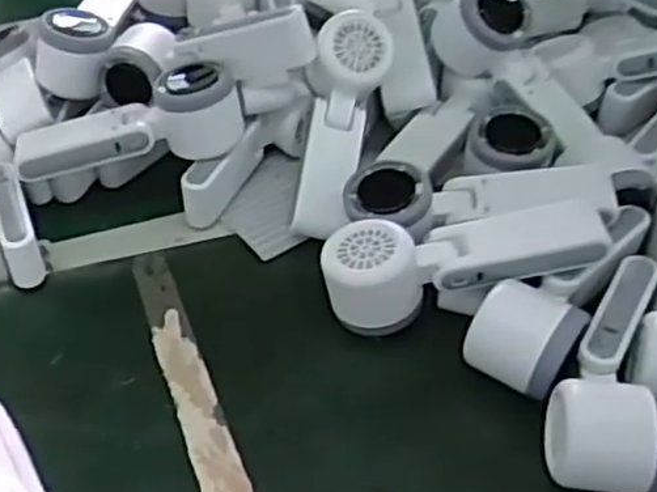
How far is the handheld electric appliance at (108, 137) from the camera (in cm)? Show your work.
Edge pixels: (14, 146), (245, 117)
Physical size ≈ 16.7 cm
Apparent size = √((245 − 14)² + (146 − 117)²) = 233 px
Focal length ≈ 850 px
Depth = focal length × physical size ÷ apparent size = 850 × 16.7 ÷ 233 = 60.9 cm
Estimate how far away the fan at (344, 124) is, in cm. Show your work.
Edge pixels: (362, 10), (310, 238)
Physical size ≈ 16.7 cm
Apparent size = √((362 − 310)² + (238 − 10)²) = 234 px
Depth = focal length × physical size ÷ apparent size = 850 × 16.7 ÷ 234 = 60.7 cm
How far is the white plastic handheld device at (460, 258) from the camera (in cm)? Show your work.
Edge pixels: (324, 286), (607, 228)
Physical size ≈ 18.0 cm
Apparent size = √((607 − 324)² + (286 − 228)²) = 289 px
Depth = focal length × physical size ÷ apparent size = 850 × 18.0 ÷ 289 = 52.9 cm
